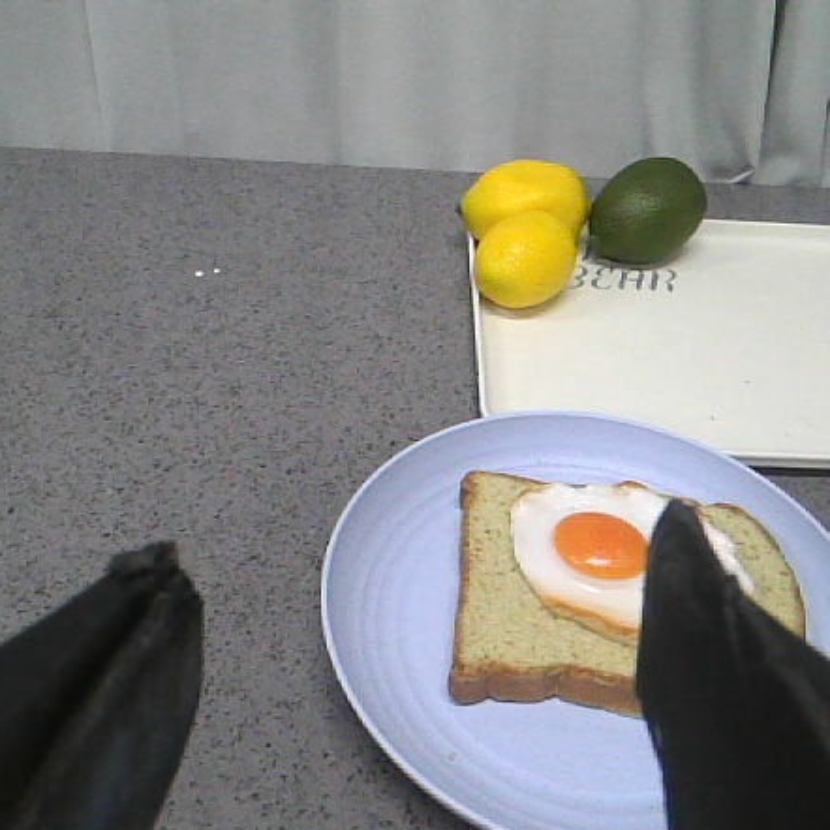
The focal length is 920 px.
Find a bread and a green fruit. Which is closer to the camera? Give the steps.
Bread: at (517, 652), depth ≈ 35.6 cm
Green fruit: at (650, 207), depth ≈ 60.7 cm
Compare the depths: 35.6 < 60.7
Answer: bread
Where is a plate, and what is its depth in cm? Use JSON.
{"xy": [558, 778], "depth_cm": 34.3}
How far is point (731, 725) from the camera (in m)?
0.09
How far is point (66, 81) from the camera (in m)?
0.70
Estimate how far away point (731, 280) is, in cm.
63.6
